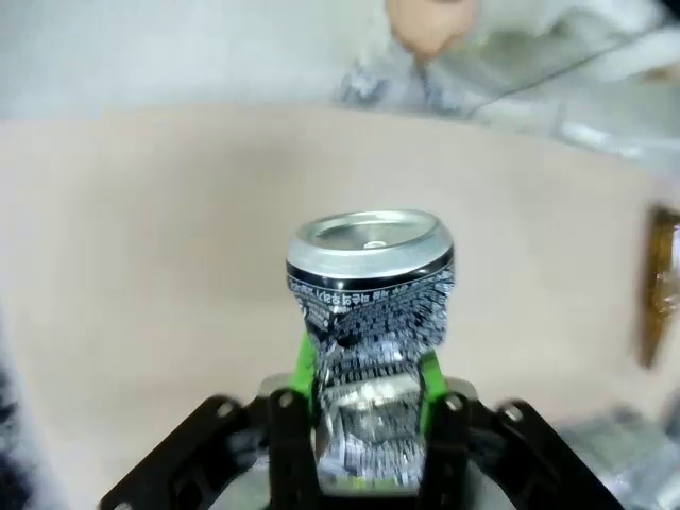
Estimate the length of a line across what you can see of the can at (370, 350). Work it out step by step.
True span: about 4.7 cm
Edges: (301, 350), (432, 350)
Span in the image = 432 - 301 = 131 px
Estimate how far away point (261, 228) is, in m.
0.275
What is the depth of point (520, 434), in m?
0.095
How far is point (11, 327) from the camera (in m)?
0.262
